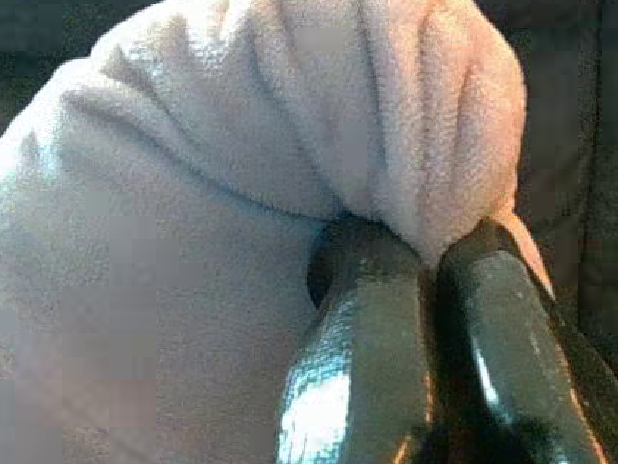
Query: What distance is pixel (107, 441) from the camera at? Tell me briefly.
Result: Roughly 0.098m.
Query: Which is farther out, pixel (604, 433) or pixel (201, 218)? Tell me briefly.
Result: The more distant is pixel (201, 218).
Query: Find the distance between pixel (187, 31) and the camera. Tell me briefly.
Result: Approximately 0.092m.
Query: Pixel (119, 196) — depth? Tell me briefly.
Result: 0.099m.
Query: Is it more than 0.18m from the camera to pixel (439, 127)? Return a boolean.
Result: false
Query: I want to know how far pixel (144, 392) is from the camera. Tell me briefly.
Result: Close to 0.099m.
